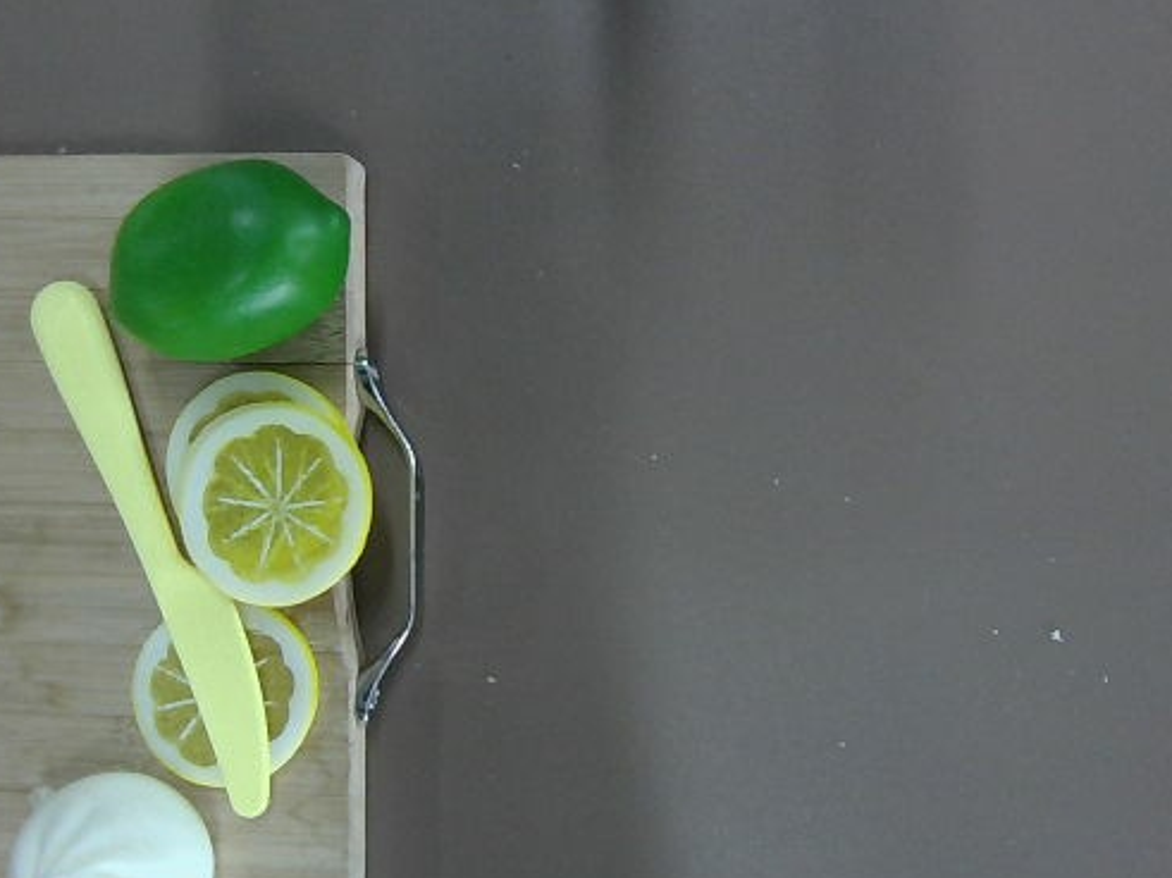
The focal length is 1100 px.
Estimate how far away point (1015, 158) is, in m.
0.339
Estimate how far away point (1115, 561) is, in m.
0.339
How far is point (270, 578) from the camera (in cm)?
32.5
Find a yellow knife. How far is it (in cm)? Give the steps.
Pixel: (72, 332)
Edges: (55, 282), (269, 790)
Apparent span = √((269 - 55)² + (790 - 282)²) = 551 px
Real span ≈ 16.9 cm
Depth = focal length · real span / apparent span = 1100 · 16.9 / 551 = 33.7 cm
